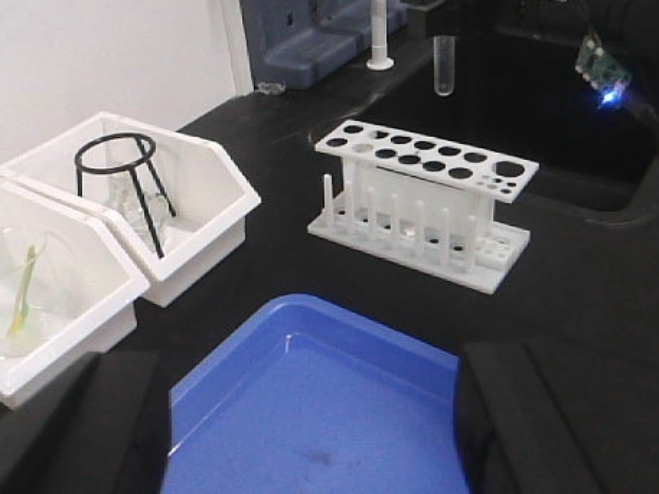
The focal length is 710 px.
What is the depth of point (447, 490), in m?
0.51
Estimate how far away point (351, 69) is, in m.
1.15
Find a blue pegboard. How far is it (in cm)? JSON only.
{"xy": [304, 16], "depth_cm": 115.9}
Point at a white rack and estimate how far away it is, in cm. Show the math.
Pixel: (420, 196)
Edge pixels: (404, 266), (436, 139)
Apparent size = √((436 - 404)² + (266 - 139)²) = 131 px
Actual size ≈ 13.7 cm
Distance = focal length · actual size / apparent size = 710 · 13.7 / 131 = 74.3 cm
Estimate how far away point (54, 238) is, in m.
0.67
